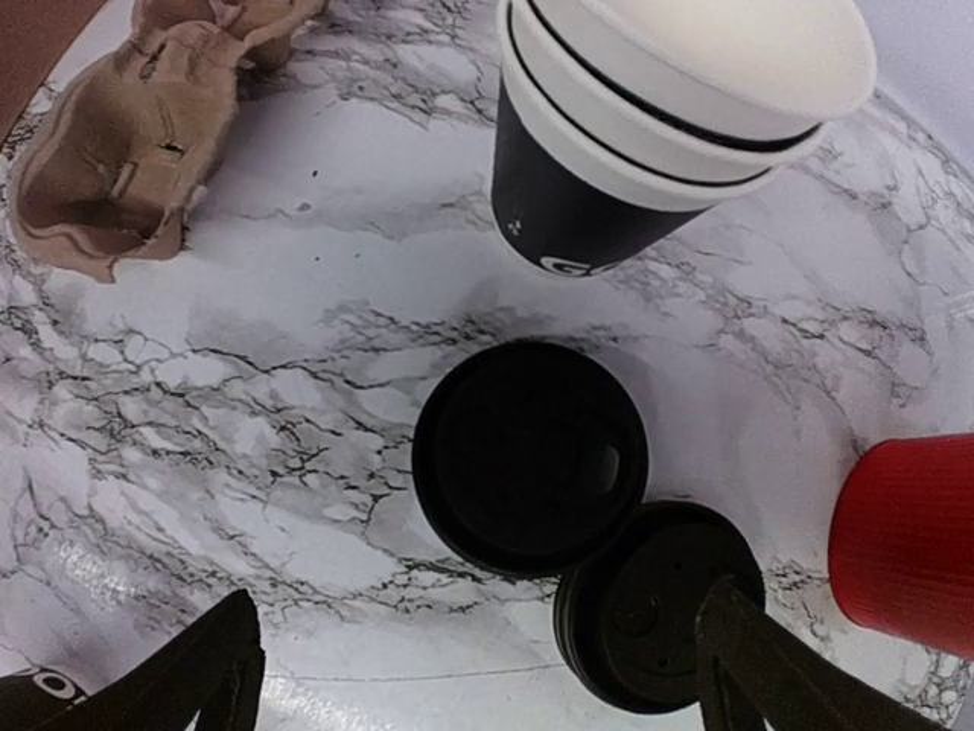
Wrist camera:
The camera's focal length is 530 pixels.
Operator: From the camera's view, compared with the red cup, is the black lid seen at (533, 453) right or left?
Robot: left
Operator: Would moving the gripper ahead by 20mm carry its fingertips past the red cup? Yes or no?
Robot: no
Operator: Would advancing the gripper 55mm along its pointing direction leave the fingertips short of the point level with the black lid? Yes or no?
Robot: yes
